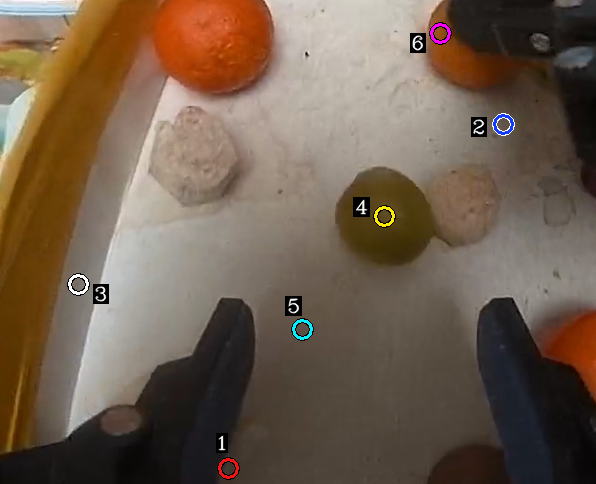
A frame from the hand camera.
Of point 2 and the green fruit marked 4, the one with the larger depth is point 2.
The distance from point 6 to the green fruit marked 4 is 0.06 m.
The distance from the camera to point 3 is 0.14 m.
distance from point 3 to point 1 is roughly 0.06 m
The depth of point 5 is 0.15 m.
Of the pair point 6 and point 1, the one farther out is point 6.
